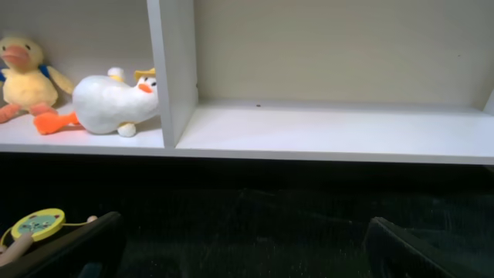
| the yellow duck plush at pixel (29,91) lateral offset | 0.324 m to the left |
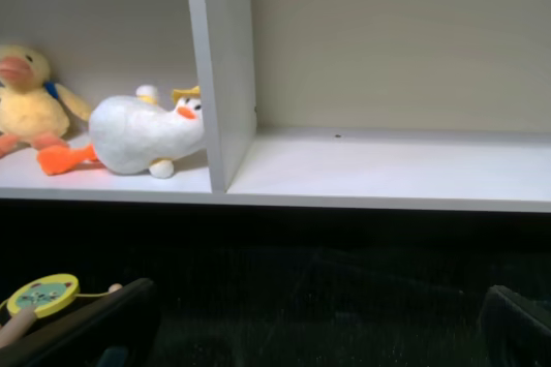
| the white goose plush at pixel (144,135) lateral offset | 0.171 m to the left |
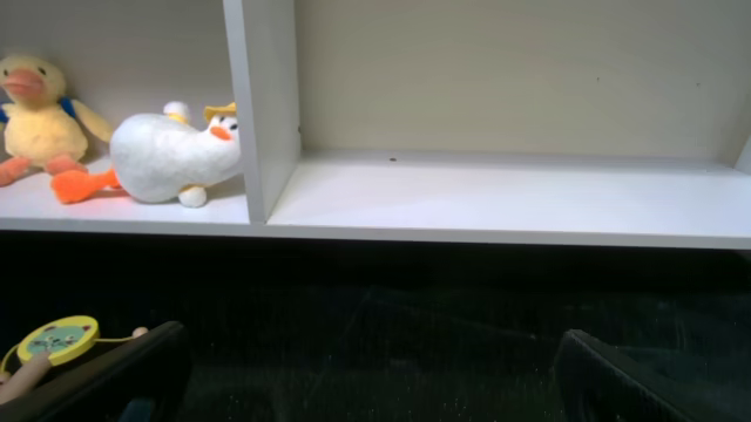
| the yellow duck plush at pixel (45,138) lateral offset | 0.324 m to the left |
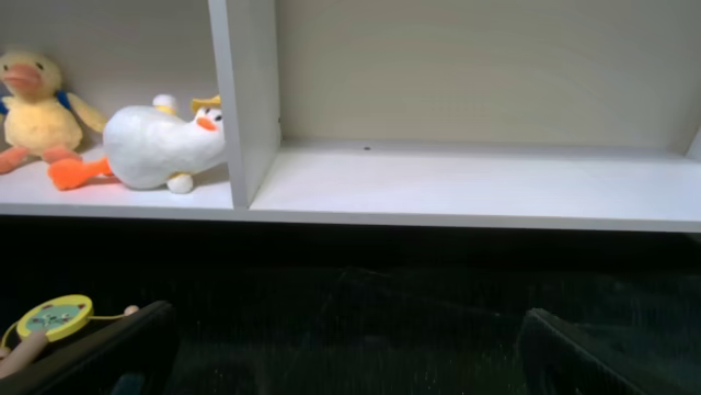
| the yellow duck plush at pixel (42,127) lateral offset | 0.324 m to the left |
